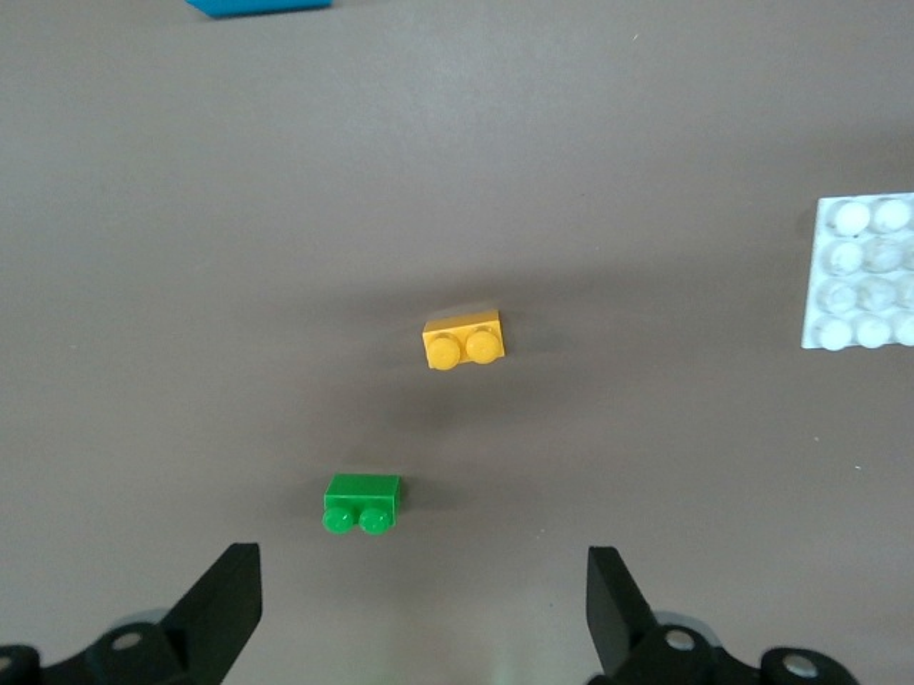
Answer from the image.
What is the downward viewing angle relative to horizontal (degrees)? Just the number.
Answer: 73
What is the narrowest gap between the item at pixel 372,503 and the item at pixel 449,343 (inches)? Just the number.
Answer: 5.1
